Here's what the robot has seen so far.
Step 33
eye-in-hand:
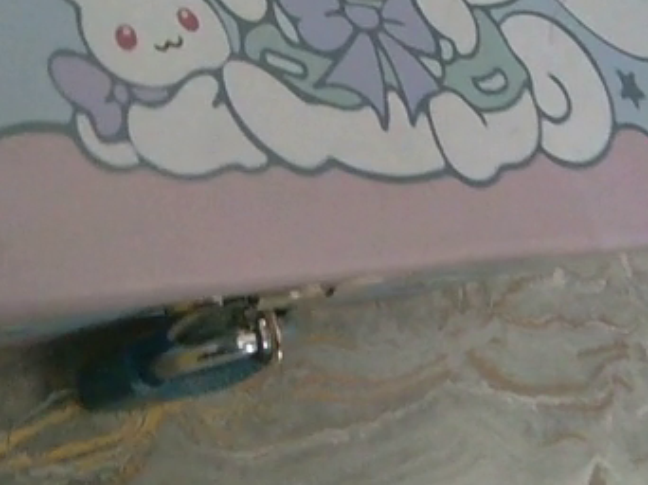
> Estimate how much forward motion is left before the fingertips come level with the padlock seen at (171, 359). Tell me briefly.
Estimated 14 mm.
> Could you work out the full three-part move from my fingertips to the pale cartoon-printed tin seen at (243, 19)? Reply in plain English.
6 mm left, 56 mm up and 3 mm forward from the fingertips.
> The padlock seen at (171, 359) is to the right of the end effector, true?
No.
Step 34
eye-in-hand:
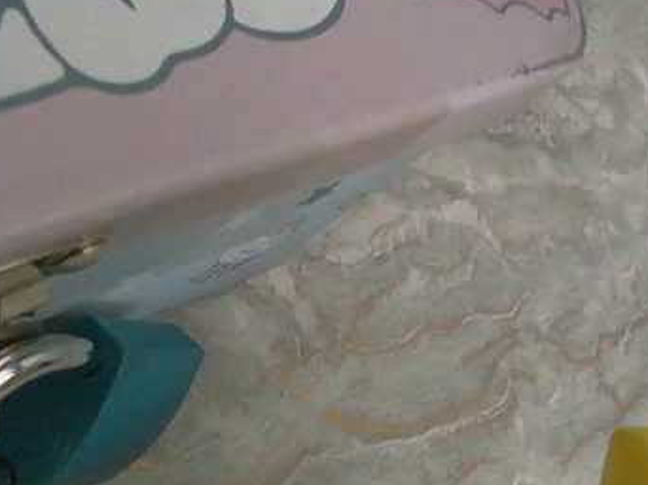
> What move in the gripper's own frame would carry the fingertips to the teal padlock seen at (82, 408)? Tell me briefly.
Estimate: 23 mm left, 17 mm up and 8 mm back.
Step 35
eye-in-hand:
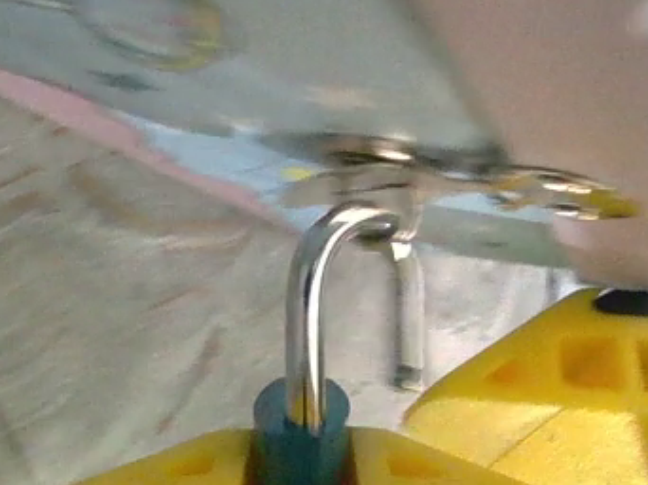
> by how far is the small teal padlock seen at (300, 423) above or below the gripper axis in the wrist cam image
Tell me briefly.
You need 14 mm up.
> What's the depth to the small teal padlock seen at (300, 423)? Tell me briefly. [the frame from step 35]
Estimated at 81 mm.
